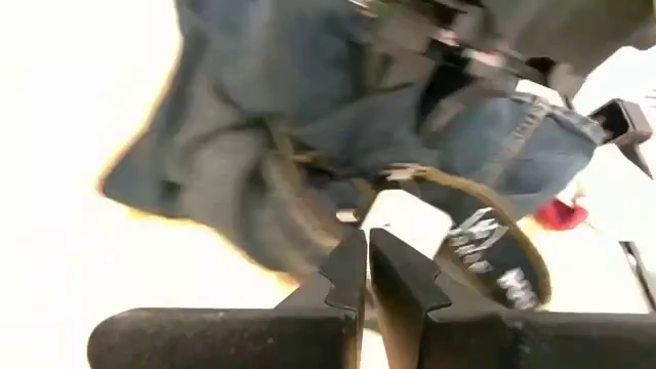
how far away is pixel (421,324) from the camera in this shot
In millimetres, please. Roughly is fine.
~58mm
Tell me how far into the scene pixel (195,226) sits, measured from the camera. In millimetres, please. Roughly is fine.
~241mm
Give the depth of pixel (15,236) relative to the camera. In millimetres, please. Roughly is fine.
~211mm
Who's farther from the camera here, pixel (632,354) or pixel (150,187)?
Pixel (150,187)
Can you measure pixel (231,252) to pixel (150,187) in millimetres? Roughly is fine.
~75mm
quick q: pixel (231,252) under 420mm from the cam? (Y/N)
Y
How far is it from pixel (349,299) over to pixel (195,226) in millimetres? Roughly is fine.
~206mm
Please give distance of pixel (15,236) from pixel (421,324). In millimetres, please. Roughly is fine.
~267mm
